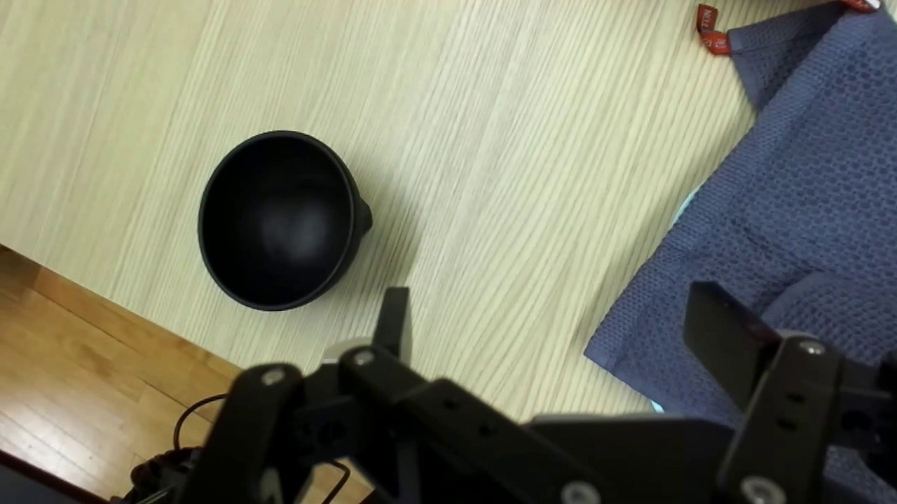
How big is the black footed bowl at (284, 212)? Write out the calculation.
Real size ≈ 12.3 cm
Edges: (217, 283), (340, 159)
Size in pixels = √((340 - 217)² + (283 - 159)²) = 175 px
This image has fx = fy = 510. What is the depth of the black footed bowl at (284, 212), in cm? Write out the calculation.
Distance = focal length × real size / size in pixels = 510 × 12.3 / 175 = 35.8 cm
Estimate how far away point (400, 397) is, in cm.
9.5
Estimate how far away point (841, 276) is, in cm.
27.3
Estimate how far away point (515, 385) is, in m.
0.351
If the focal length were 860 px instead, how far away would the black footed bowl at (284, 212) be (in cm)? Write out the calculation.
Distance = focal length × real size / size in pixels = 860 × 12.3 / 175 = 60.4 cm
